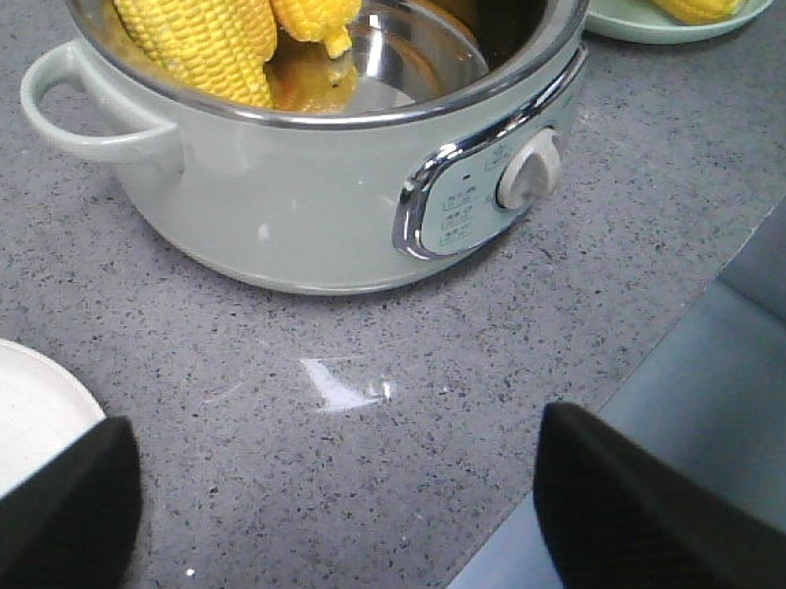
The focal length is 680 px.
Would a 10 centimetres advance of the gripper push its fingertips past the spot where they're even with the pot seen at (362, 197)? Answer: nope
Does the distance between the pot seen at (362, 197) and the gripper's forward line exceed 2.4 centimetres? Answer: nope
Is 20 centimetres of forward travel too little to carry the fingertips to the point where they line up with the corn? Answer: yep
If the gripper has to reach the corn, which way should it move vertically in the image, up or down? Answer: up
